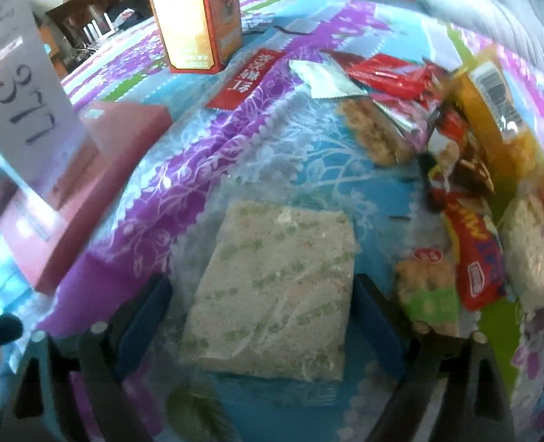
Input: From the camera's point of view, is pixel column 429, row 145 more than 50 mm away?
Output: Yes
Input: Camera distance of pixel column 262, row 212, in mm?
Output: 125 mm
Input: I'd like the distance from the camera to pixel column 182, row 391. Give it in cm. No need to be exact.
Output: 9 cm
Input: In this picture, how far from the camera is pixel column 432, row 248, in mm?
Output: 109 mm
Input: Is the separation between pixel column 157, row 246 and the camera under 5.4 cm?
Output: No
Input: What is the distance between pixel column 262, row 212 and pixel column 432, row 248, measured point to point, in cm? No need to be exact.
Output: 10 cm
